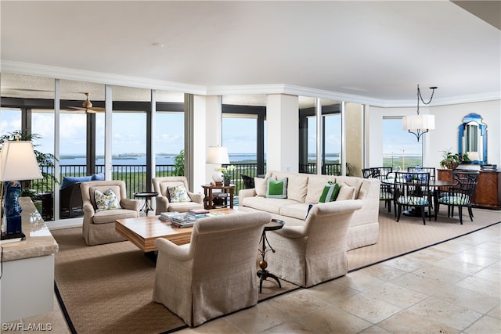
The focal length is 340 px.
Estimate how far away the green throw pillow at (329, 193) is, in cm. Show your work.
Opposite edges: (332, 181), (323, 203)
Real span ≈ 33.7 cm
Span in the image = √((332 − 323)² + (203 − 181)²) = 24 px
Distance from the camera = focal length × real span / span in the image = 340 × 33.7 / 24 = 477.4 cm
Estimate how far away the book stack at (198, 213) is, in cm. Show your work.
Opposite edges: (187, 214), (209, 213)
Real span ≈ 29.6 cm
Span in the image = √((209 − 187)² + (214 − 213)²) = 22 px
Distance from the camera = focal length × real span / span in the image = 340 × 29.6 / 22 = 457.5 cm
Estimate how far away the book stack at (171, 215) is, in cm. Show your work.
Opposite edges: (158, 215), (182, 214)
Real span ≈ 30.9 cm
Span in the image = √((182 − 158)² + (215 − 214)²) = 24 px
Distance from the camera = focal length × real span / span in the image = 340 × 30.9 / 24 = 437.8 cm
